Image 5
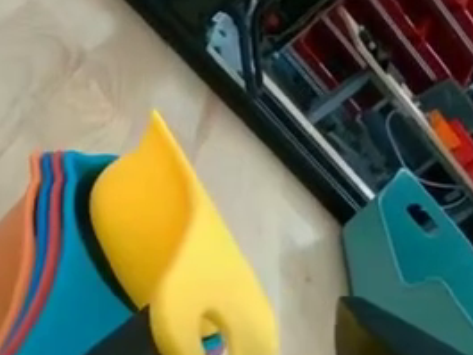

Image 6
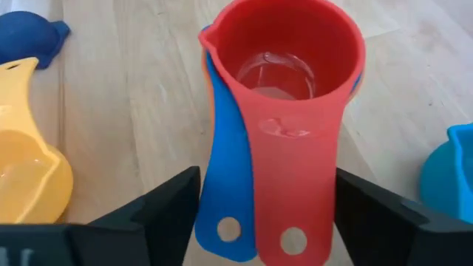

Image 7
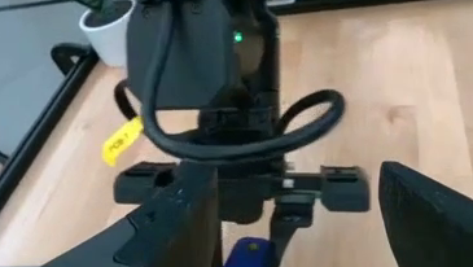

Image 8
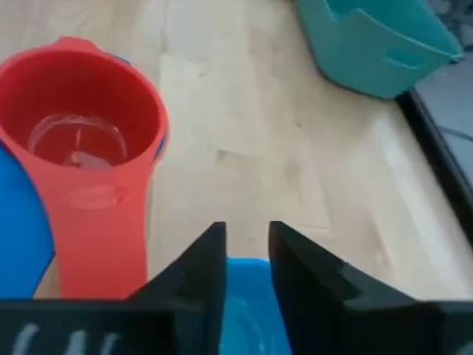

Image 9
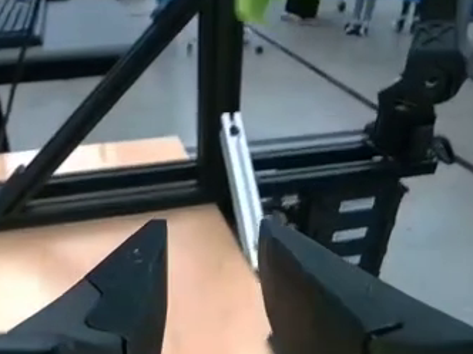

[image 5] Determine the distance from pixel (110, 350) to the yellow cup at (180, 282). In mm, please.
It's about 25 mm.
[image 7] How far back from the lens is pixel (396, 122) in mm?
456 mm or so.
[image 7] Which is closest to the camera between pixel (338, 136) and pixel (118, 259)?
Closer: pixel (118, 259)
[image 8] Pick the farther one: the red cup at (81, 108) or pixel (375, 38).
That would be pixel (375, 38).
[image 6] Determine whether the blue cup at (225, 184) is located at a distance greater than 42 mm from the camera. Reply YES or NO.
YES
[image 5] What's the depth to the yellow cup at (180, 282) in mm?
101 mm or so.
